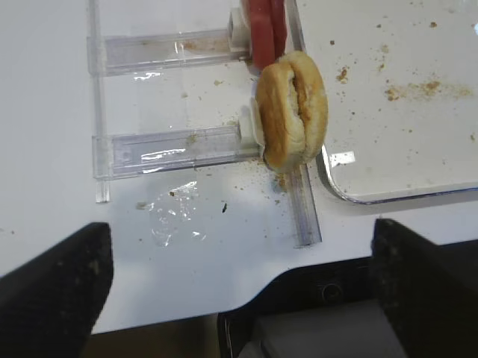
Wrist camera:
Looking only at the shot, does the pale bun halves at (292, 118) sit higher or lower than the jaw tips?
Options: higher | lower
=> higher
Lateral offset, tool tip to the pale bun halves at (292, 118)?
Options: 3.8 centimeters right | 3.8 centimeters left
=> 3.8 centimeters right
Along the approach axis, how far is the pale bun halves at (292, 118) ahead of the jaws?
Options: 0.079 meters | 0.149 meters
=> 0.149 meters
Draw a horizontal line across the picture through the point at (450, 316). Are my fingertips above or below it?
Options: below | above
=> above
